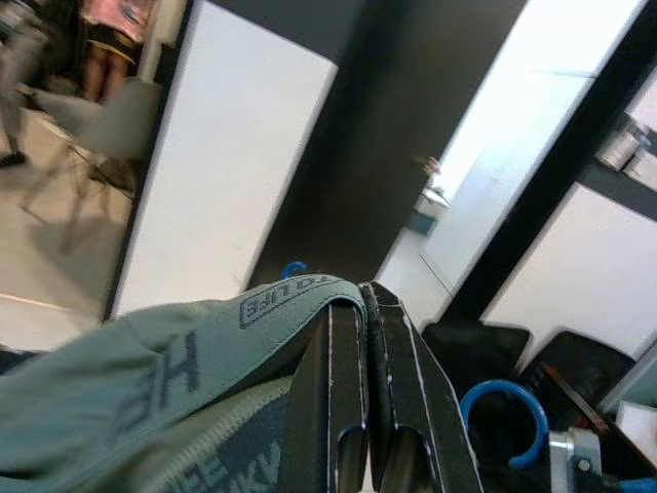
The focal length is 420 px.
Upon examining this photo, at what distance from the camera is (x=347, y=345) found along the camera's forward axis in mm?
81

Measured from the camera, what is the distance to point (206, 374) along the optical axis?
122mm

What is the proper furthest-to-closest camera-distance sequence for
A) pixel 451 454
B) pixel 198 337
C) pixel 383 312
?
pixel 198 337, pixel 383 312, pixel 451 454

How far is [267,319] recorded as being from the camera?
11.4cm

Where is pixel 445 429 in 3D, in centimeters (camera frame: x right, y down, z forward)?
(1.8, 3.0, 6.6)

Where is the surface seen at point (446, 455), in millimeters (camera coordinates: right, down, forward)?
(17, 32, 62)

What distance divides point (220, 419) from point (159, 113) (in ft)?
3.175

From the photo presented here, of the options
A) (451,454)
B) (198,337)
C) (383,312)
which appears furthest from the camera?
(198,337)

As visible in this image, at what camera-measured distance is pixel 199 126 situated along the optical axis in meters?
0.963

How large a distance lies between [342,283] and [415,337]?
0.029m

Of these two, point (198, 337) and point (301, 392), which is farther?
point (198, 337)

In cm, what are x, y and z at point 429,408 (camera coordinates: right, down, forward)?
(1.6, 2.8, 6.9)

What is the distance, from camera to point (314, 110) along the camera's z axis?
1.026 m

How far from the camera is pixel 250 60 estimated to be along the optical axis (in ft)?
3.078

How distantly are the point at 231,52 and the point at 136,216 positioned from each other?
1.465ft

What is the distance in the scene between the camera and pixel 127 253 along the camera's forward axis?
103.2 centimetres

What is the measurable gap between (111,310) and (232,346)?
1.109 m

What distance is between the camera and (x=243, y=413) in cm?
11.2

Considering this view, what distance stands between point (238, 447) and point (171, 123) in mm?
962

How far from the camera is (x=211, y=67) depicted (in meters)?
0.924

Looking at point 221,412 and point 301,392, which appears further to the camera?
point 221,412

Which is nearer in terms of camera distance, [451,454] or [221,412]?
[451,454]

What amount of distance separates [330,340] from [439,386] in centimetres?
2.2
